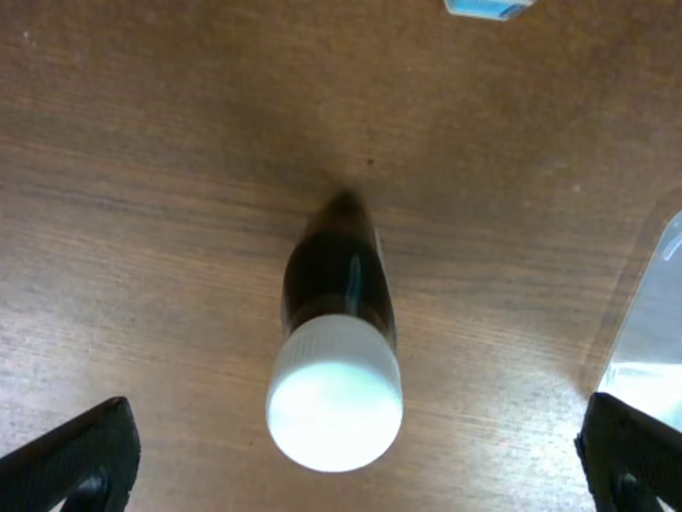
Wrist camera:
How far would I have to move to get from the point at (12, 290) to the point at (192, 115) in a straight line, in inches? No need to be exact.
5 in
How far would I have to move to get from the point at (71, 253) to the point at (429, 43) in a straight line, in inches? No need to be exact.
7 in
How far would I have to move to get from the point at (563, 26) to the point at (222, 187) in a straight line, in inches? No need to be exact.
6 in
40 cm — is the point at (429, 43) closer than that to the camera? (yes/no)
yes
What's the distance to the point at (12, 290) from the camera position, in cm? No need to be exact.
22 cm
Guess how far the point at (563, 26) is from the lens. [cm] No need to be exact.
17 cm
